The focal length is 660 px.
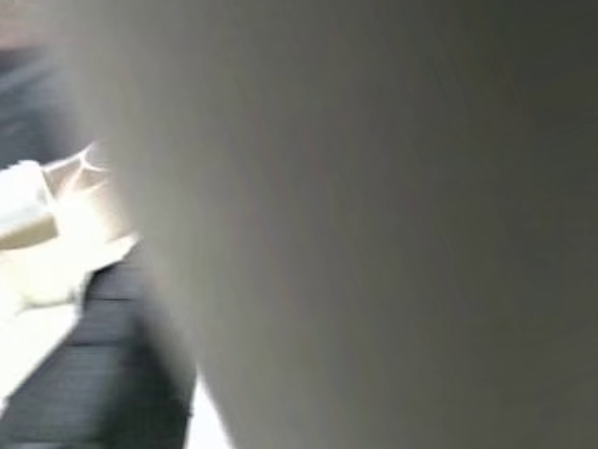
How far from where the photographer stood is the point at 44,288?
0.28 m

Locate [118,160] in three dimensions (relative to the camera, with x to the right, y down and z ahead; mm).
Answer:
(-16, -6, 58)

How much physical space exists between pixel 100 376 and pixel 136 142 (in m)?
0.03

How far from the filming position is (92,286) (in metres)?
0.08

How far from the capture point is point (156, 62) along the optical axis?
48mm

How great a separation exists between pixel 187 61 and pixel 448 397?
0.04 meters

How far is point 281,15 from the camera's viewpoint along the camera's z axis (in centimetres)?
4.2

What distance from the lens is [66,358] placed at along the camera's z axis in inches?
2.79

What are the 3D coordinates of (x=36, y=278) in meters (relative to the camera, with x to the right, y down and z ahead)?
(-0.108, 0.022, 0.278)

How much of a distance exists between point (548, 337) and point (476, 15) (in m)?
0.03

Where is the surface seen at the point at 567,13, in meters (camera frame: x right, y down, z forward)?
(0.017, -0.013, 0.039)

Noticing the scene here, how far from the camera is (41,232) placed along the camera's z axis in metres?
0.29

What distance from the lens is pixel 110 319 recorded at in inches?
2.96

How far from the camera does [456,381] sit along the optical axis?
55mm

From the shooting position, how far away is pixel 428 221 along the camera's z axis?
0.05 m
